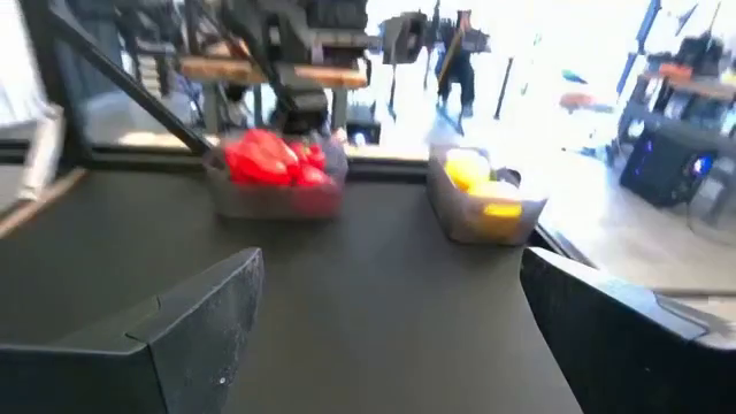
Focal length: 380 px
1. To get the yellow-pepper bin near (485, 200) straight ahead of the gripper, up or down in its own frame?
down
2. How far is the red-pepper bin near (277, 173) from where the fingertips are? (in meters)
about 0.423 m
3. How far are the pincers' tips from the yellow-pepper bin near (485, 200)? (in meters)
about 0.411 m
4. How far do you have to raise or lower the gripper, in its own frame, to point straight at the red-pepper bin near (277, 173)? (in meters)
0.077 m down
